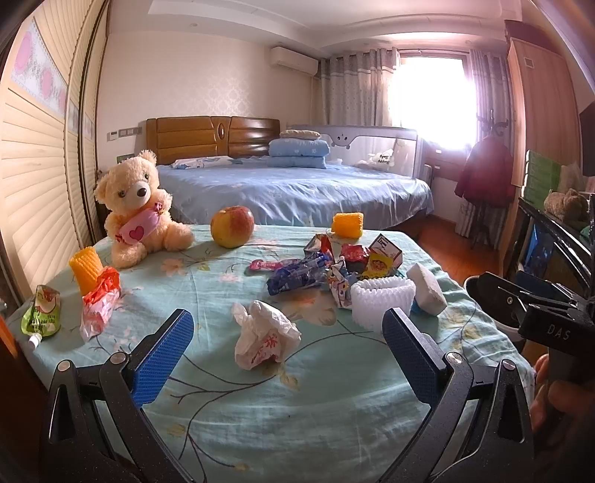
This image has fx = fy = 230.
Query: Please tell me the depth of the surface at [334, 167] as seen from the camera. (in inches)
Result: 84.7 in
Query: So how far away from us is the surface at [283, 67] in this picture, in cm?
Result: 266.9 cm
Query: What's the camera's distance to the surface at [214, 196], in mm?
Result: 736 mm
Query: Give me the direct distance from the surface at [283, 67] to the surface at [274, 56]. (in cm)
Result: 27.6 cm
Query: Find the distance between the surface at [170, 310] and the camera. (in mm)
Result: 280 mm
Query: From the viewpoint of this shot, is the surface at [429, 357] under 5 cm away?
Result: nope
